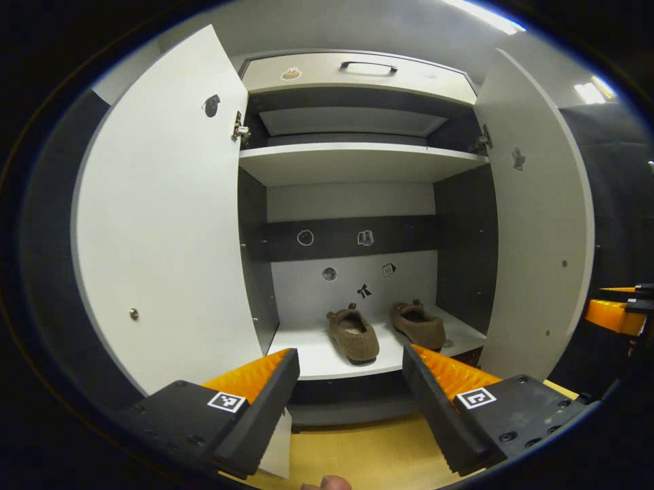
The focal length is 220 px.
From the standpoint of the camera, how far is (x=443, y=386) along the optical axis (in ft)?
0.245

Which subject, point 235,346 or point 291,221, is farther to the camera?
point 291,221

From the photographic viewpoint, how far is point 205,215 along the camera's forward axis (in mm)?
217

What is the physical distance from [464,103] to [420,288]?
60.1cm

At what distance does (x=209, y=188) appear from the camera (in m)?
0.223

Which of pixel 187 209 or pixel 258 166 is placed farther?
pixel 258 166

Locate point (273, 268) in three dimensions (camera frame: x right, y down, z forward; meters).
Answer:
(-0.151, 0.074, 0.596)

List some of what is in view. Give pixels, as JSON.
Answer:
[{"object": "handle", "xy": [369, 66]}]

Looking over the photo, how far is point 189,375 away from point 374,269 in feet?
1.796

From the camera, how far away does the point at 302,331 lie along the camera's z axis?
1.774 feet

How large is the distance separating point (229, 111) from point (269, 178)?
246 millimetres

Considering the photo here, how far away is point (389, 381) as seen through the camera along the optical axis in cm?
49.0

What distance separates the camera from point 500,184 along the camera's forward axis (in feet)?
1.007

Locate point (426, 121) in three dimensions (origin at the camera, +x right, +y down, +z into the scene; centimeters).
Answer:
(25.5, -38.1, 45.1)

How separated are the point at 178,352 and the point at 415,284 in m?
0.630

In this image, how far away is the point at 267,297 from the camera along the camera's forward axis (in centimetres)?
51.0

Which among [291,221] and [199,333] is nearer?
[199,333]

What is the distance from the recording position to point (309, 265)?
23.62 inches
